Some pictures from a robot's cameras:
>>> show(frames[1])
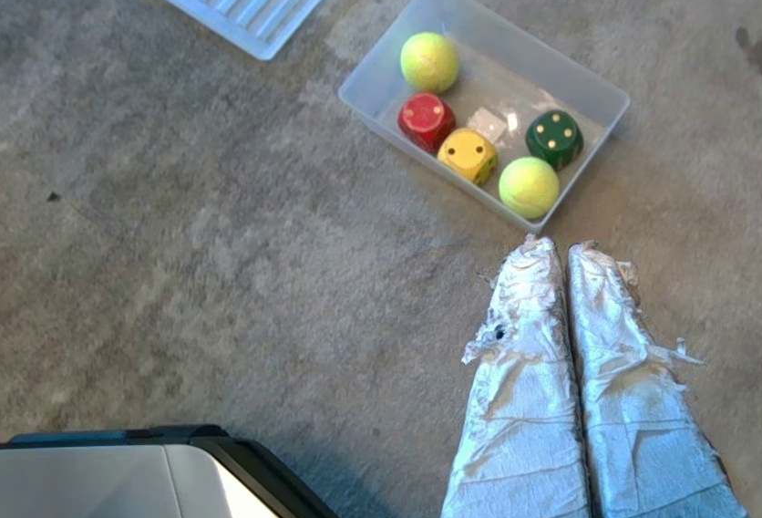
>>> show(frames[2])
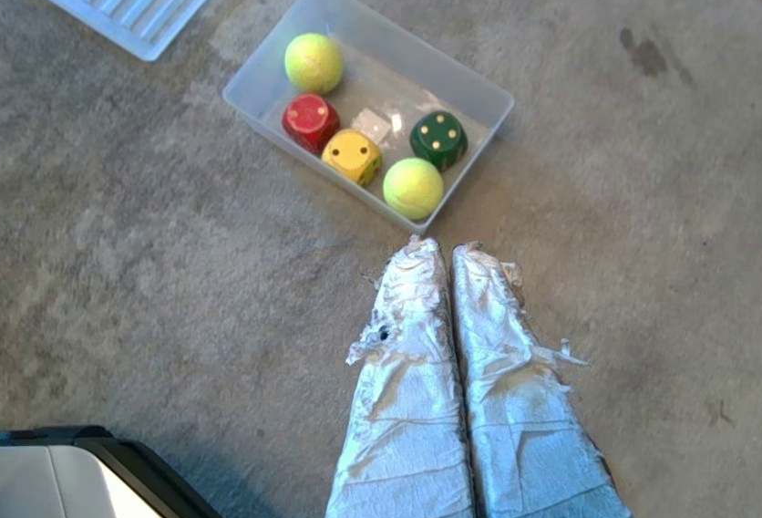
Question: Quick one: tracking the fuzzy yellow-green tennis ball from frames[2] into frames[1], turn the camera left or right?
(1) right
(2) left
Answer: 1

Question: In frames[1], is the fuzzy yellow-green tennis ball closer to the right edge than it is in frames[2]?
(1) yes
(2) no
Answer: 1

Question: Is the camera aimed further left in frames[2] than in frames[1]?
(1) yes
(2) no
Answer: 2

